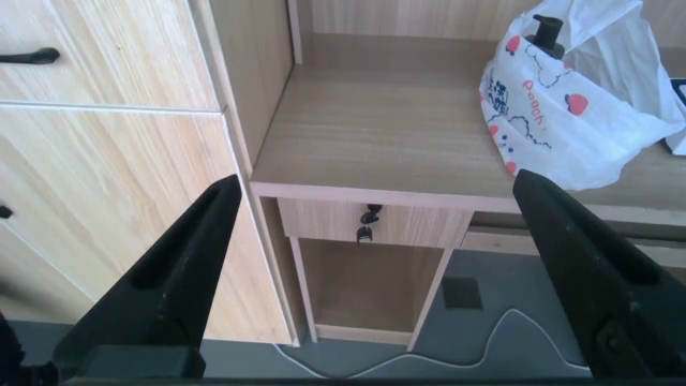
> i need the depth for the spot at pixel column 502, row 142
In centimetres, please. Round it.
49 cm
> i need the depth for the spot at pixel column 51, row 49
In centimetres, please. Round it.
34 cm
> i need the depth for the spot at pixel column 581, row 85
In centimetres, please. Round it.
41 cm
> i need the depth for the spot at pixel column 482, row 291
In centimetres, please. Round it.
108 cm
